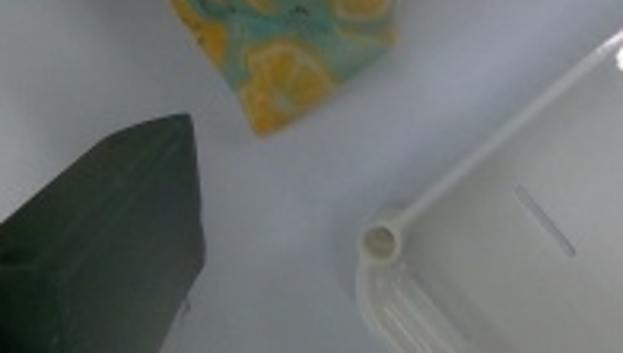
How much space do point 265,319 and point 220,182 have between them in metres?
0.061

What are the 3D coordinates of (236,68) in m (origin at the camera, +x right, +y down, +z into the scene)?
(-0.029, -0.043, 0.279)

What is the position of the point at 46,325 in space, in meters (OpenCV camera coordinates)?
(-0.023, 0.013, 0.068)

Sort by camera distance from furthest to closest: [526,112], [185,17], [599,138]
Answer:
[185,17], [599,138], [526,112]

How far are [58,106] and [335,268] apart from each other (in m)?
0.138

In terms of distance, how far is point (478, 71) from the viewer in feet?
0.894

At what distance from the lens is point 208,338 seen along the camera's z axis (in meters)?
0.316

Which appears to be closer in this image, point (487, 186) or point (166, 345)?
point (487, 186)

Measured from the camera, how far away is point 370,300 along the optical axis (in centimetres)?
26.0

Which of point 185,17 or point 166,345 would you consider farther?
point 166,345

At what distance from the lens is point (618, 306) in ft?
0.892

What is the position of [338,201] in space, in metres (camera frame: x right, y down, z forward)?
(0.012, 0.010, 0.294)

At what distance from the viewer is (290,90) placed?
0.271 m

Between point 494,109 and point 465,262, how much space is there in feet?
0.209

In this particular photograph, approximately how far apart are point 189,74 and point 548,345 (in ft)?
0.614

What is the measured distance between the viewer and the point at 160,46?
0.989 ft

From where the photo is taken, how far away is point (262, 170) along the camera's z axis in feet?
0.982

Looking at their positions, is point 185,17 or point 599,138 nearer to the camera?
point 599,138

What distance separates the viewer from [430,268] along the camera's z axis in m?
0.287

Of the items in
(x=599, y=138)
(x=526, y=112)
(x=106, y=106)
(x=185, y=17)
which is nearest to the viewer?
(x=526, y=112)

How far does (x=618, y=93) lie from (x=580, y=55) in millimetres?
22

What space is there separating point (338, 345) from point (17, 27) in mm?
194

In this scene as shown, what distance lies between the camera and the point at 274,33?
260 millimetres
